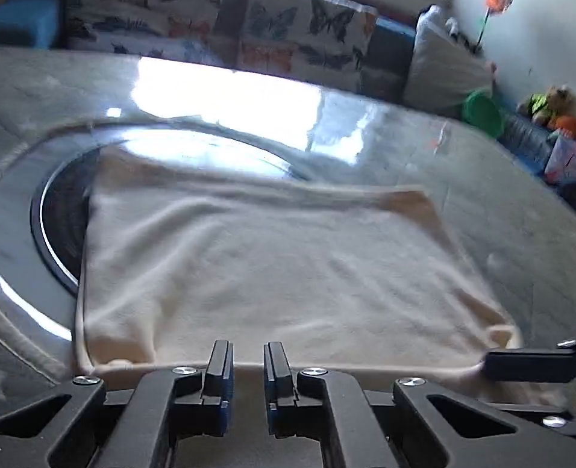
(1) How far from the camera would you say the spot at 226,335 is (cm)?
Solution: 22.3 centimeters, roughly.
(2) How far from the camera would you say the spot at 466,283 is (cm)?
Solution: 32.3 centimeters, roughly.
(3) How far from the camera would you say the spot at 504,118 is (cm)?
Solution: 212.5 centimeters, roughly.
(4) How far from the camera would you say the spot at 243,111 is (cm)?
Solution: 50.1 centimeters, roughly.
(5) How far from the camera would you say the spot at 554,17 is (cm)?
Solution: 207.6 centimeters, roughly.
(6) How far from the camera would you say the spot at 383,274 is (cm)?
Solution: 30.7 centimeters, roughly.
